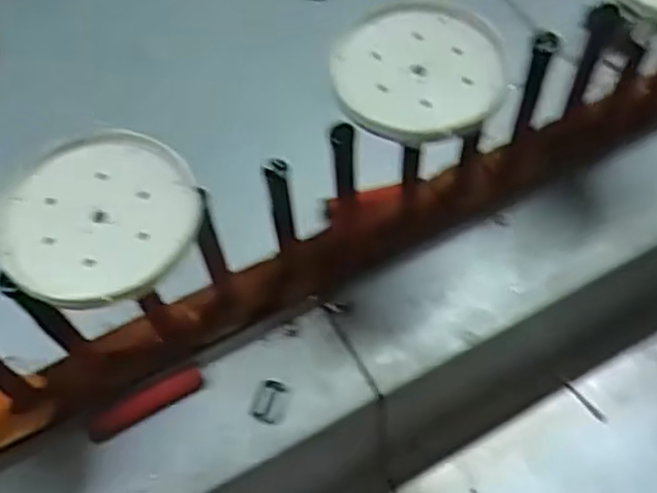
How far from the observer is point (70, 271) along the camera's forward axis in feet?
1.309

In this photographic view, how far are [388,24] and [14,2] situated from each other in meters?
0.585

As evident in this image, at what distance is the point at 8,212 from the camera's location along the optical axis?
16.42 inches

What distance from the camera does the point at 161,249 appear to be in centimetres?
40.3

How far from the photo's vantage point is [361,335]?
571 millimetres

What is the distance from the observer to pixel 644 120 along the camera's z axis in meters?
0.632

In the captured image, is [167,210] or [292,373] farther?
[292,373]

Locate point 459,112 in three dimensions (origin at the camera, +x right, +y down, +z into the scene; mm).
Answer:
(78, -81, 436)

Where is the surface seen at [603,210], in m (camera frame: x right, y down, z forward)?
(0.234, -0.031, 0.613)

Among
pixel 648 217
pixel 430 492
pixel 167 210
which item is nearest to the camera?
pixel 167 210

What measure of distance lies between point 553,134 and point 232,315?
1.016 feet

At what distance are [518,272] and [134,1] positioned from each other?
594mm

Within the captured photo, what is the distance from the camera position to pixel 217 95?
3.028 feet

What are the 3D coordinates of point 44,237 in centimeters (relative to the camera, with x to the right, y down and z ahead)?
(-15.8, -0.5, 41.0)

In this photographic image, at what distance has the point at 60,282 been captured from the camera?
39.5 centimetres

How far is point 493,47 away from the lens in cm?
45.8

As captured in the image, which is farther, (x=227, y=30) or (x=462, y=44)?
(x=227, y=30)

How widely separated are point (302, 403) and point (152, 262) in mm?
197

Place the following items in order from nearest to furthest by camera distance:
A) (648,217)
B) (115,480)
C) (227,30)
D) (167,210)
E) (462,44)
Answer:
1. (167,210)
2. (462,44)
3. (115,480)
4. (648,217)
5. (227,30)

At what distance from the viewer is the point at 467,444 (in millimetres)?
714

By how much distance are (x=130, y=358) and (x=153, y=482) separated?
0.092 meters

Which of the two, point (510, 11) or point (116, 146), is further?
point (510, 11)

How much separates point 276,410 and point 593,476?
1.116 ft
